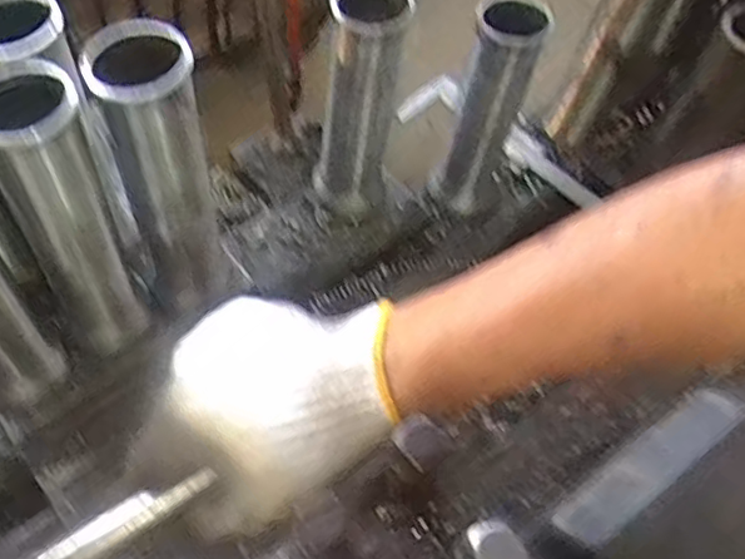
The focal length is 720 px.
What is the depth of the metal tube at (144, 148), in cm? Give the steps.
Opposite edges: (120, 20), (211, 296)
Physical span ≈ 16.7 cm
Span in pixels = √((211 - 120)² + (296 - 20)²) = 291 px
Depth = focal length · physical span / span in pixels = 720 · 16.7 / 291 = 41.3 cm
